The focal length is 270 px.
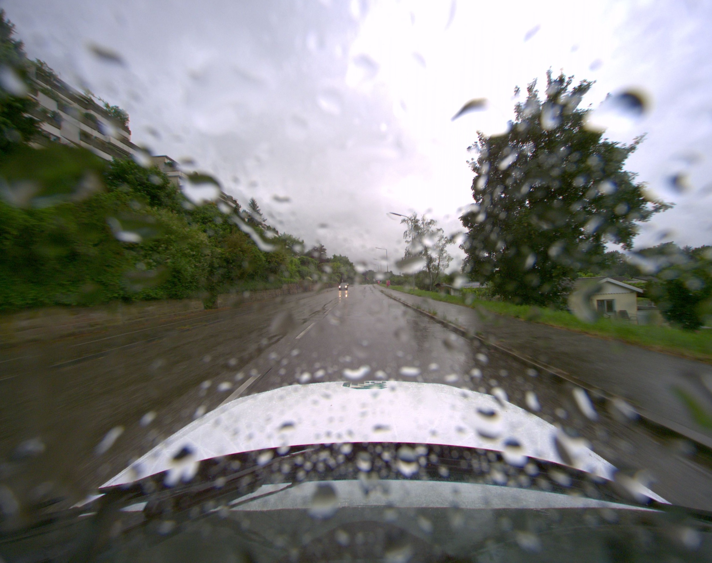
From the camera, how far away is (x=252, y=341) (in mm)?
7150

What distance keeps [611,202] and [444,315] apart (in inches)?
403

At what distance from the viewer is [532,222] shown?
12.6m

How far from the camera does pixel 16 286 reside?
23.5 ft

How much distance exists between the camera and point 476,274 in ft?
63.2

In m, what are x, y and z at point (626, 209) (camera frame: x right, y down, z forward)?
(12.72, -3.34, 12.76)

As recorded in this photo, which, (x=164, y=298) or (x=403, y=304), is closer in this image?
(x=164, y=298)

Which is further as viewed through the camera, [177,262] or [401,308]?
[401,308]

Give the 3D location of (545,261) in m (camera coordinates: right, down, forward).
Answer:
(10.65, -1.09, 15.42)

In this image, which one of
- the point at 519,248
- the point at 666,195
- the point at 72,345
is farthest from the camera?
the point at 519,248

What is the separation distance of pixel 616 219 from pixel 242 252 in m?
22.5

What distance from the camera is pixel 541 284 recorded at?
14.7 metres

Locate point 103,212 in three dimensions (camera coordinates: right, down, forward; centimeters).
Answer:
(-930, -239, 961)

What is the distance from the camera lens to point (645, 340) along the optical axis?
5.01 meters

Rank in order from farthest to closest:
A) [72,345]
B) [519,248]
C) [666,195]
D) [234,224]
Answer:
[234,224], [519,248], [666,195], [72,345]

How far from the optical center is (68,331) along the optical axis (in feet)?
27.1

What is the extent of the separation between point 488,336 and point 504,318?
3004 millimetres

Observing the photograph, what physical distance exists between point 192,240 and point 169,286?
2.74 meters

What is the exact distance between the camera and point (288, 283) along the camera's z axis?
33763 mm

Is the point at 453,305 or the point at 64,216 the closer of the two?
the point at 64,216

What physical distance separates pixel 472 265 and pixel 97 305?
20680mm

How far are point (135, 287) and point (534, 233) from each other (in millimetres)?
17594

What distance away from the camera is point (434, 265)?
47.6m
